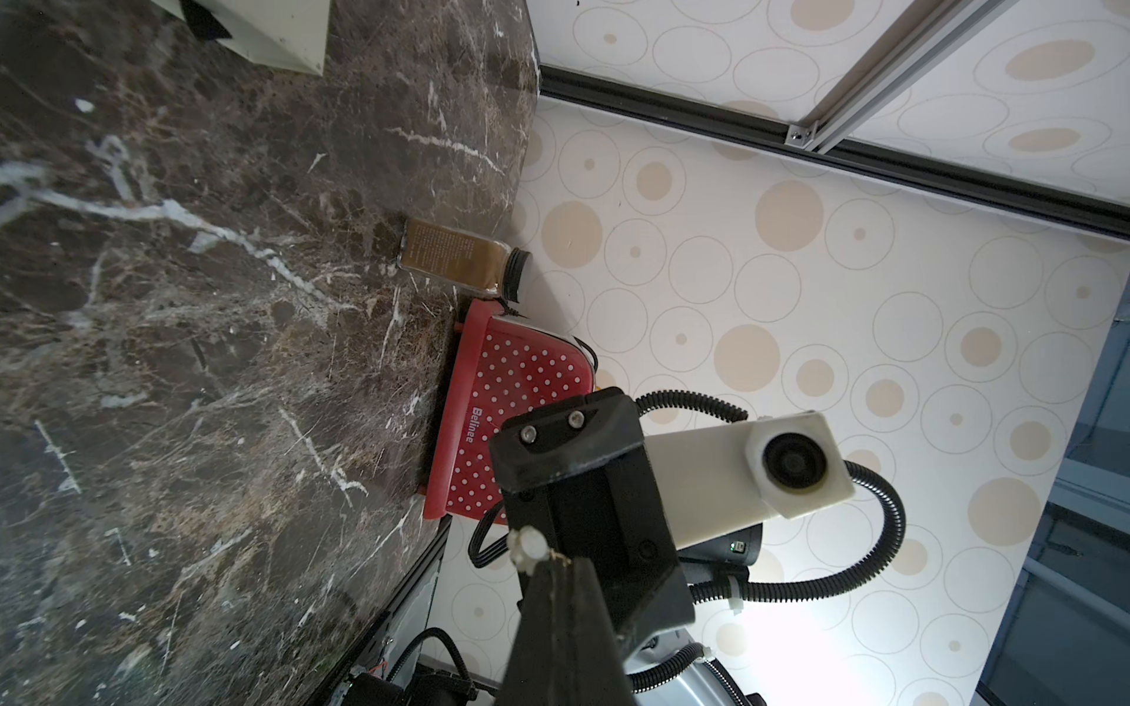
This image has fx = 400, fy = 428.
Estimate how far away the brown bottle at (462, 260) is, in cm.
33.4
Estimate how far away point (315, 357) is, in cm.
26.6
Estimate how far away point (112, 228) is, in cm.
14.3
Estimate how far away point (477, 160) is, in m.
0.440
